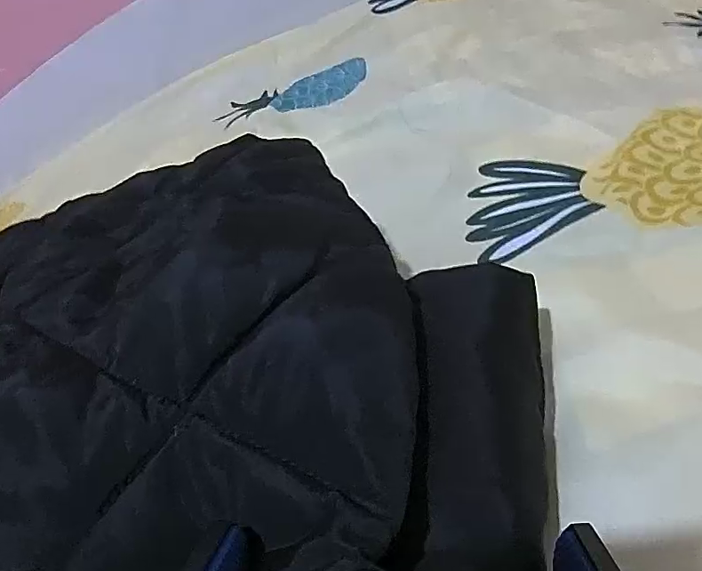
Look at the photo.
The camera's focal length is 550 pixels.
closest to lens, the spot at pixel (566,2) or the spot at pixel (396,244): the spot at pixel (396,244)
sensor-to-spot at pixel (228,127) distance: 0.542 m
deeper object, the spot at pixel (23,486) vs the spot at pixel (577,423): the spot at pixel (577,423)
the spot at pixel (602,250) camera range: 0.210 m
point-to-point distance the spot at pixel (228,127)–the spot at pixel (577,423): 0.482 m
